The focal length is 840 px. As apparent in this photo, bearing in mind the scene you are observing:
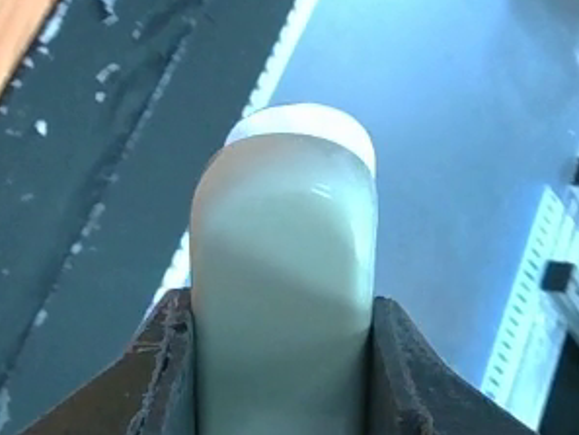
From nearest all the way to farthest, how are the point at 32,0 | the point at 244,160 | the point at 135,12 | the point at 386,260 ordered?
1. the point at 244,160
2. the point at 32,0
3. the point at 135,12
4. the point at 386,260

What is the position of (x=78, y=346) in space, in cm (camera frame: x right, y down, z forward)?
(-9.5, 5.8, 38.3)

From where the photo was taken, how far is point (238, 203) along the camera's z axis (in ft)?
0.391

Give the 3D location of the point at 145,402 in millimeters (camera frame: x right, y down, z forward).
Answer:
(-16, 21, 94)

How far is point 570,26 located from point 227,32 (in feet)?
1.428

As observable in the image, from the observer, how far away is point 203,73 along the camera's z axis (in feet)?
1.403

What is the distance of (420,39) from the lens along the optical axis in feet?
1.898

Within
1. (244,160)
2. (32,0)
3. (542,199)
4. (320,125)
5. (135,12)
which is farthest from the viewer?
(542,199)

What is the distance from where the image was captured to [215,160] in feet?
0.405

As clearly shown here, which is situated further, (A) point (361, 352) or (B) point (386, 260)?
(B) point (386, 260)

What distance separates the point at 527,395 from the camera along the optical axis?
749 mm

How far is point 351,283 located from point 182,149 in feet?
1.010

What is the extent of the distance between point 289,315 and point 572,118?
0.711 metres

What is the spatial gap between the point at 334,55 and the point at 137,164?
0.164 metres

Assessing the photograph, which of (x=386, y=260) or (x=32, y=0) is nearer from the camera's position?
(x=32, y=0)

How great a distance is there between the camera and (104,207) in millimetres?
388

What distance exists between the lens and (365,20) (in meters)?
0.529

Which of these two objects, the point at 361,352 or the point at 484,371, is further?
the point at 484,371

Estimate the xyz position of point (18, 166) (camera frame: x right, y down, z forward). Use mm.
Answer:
(-115, -21, 357)

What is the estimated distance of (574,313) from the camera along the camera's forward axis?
30.62 inches

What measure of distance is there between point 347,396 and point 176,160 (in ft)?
0.988

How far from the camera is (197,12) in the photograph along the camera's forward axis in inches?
16.62

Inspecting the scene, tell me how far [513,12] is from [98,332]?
45.0cm
